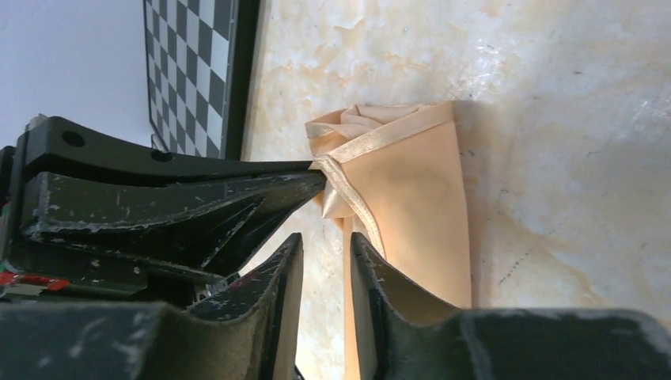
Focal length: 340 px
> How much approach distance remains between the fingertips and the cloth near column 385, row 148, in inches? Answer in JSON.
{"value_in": 1.2}
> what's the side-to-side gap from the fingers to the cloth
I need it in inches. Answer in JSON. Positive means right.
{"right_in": 1.0}
